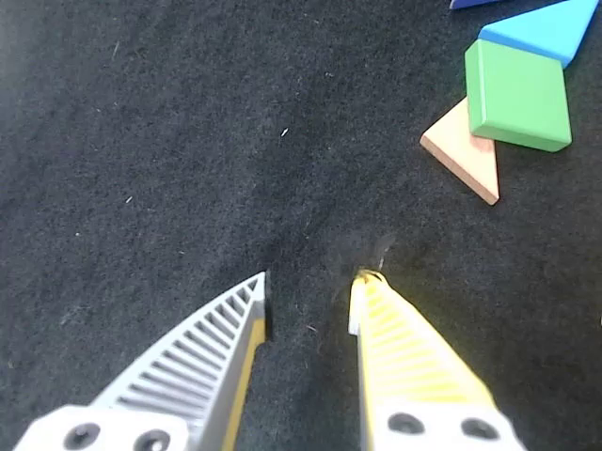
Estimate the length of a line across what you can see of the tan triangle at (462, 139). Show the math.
Real size ~ 2.7 cm
Edges: (441, 118), (497, 174)
Apparent size = sqrt((497 - 441)**2 + (174 - 118)**2) = 79 px
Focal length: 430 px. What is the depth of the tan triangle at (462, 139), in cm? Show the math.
Depth = focal length * real size / apparent size = 430 * 2.7 / 79 = 14.7 cm
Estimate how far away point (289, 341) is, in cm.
14.6
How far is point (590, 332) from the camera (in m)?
0.136
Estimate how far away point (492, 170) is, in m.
0.145
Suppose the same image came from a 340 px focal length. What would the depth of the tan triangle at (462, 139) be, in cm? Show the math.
Depth = focal length * real size / apparent size = 340 * 2.7 / 79 = 11.6 cm
